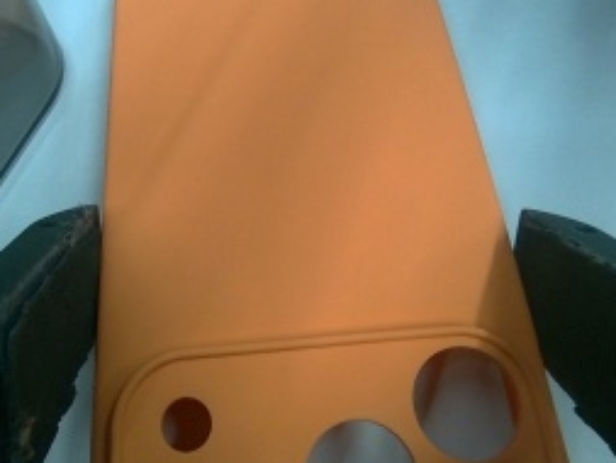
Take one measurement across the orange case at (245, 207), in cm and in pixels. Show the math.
Real size ≈ 6.4 cm
Endpoints: (105, 207), (497, 207)
Apparent size = 497 - 105 = 392 px
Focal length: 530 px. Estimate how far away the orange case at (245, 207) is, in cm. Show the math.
Depth = focal length × real size / apparent size = 530 × 6.4 / 392 = 8.7 cm
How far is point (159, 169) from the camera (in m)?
0.090
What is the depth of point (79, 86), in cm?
12.7
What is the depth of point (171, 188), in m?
0.088
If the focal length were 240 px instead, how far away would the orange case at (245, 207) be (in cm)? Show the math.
Depth = focal length × real size / apparent size = 240 × 6.4 / 392 = 3.9 cm
